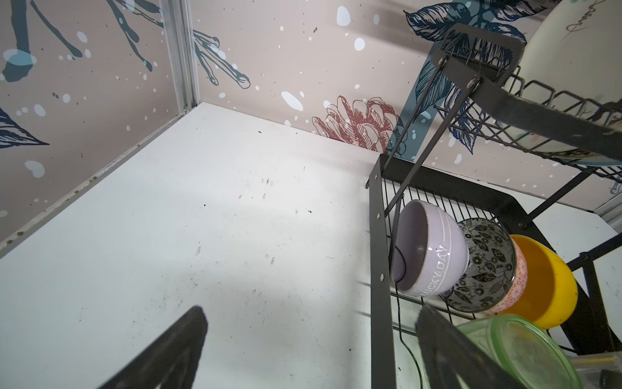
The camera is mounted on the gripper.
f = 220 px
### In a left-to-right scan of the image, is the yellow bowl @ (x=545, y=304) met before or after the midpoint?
after

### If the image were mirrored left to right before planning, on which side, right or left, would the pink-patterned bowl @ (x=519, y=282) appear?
left

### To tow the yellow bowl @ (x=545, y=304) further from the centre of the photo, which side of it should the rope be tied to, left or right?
right

